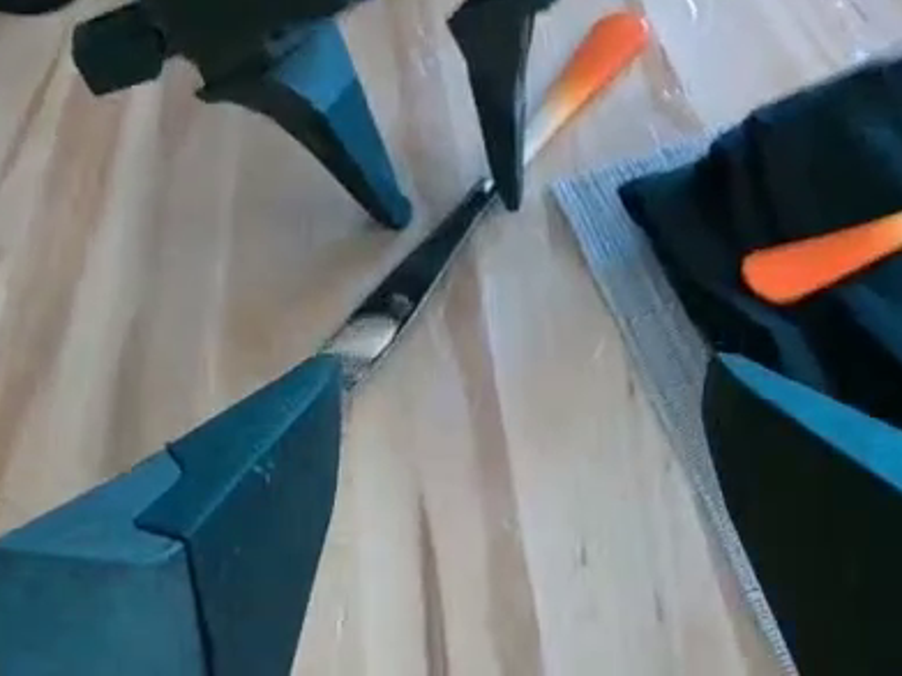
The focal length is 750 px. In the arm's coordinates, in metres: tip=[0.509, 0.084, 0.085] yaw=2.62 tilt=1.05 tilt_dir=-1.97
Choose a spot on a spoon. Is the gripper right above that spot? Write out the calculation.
Spoon: at (799, 268)
Spot straight below the gripper: (585, 576)
Offset right in the image ≈ 0.068 m
Offset up in the image ≈ 0.075 m
Image right, in the arm's axes = (cos(yaw), sin(yaw)) = (cos(2.62), sin(2.62)) = (-0.867, 0.498)
Image up, in the arm's axes = (-sin(yaw), cos(yaw)) = (-0.498, -0.867)
Move = offset right × image right + offset up × image up = 0.068 × (-0.867, 0.498) + 0.075 × (-0.498, -0.867) = (-0.096, -0.031) m
New position = tip + move = (0.509, 0.084) + (-0.096, -0.031) = (0.413, 0.053) m
Distance to move = √((-0.096)² + (-0.031)²) = 0.101 m
Lined up (within 0.02 m)? 0.101 ≥ 0.02, so no
